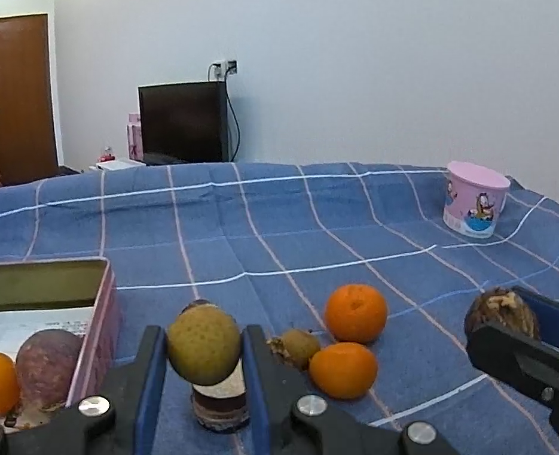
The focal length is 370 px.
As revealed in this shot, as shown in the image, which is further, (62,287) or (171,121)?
(171,121)

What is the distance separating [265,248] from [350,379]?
22.1 cm

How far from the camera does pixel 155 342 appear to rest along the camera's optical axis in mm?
102

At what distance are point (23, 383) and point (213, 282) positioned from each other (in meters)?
0.19

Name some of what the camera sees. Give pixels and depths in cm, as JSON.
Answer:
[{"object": "purplish round fruit", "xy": [47, 366], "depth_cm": 14.5}, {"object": "yellow-green fruit", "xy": [203, 350], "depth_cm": 10.5}, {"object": "small brownish fruit", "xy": [299, 343], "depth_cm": 22.0}, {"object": "pink tin", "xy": [98, 306], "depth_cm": 19.9}, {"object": "blue checked cloth", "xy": [333, 224], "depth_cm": 47.5}]

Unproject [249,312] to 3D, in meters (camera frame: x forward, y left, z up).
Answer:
(0.281, 0.022, -0.067)

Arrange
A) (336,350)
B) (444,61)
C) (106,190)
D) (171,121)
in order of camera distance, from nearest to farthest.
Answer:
1. (336,350)
2. (106,190)
3. (444,61)
4. (171,121)

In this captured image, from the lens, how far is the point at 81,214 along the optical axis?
400 millimetres

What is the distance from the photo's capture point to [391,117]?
49.85 inches

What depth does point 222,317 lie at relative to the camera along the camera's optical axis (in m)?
0.12

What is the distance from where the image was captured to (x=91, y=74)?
2.82 m

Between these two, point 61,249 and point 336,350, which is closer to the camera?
point 336,350

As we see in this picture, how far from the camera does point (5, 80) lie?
301.4cm

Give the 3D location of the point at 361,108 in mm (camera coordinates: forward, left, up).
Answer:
(1337, -328, 451)

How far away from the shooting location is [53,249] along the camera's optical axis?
0.35 meters

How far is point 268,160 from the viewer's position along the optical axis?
67.96 inches

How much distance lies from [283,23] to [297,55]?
6.85 inches
